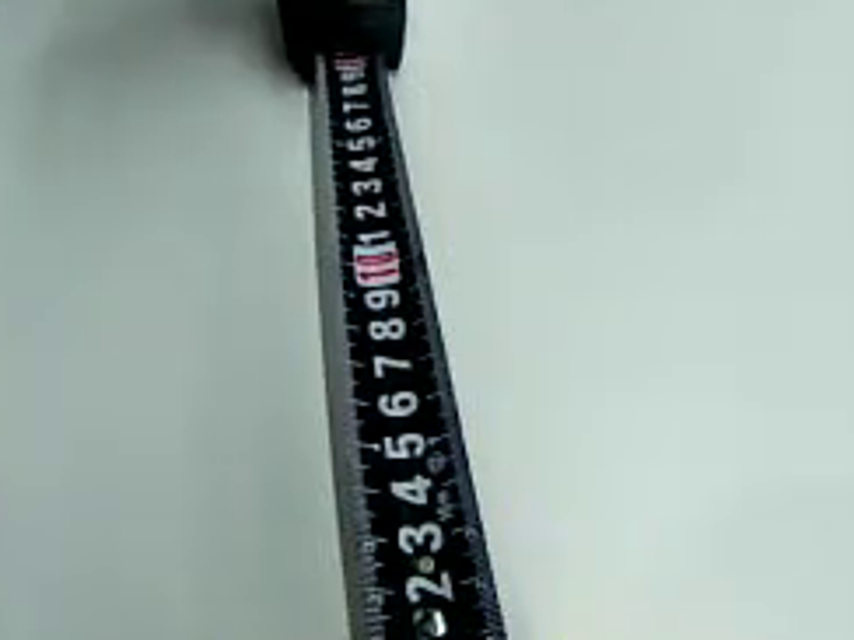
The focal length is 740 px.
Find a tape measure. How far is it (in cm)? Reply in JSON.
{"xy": [418, 561], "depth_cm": 12.4}
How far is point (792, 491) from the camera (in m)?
0.14
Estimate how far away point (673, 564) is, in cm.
13.8
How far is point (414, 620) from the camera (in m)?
0.12
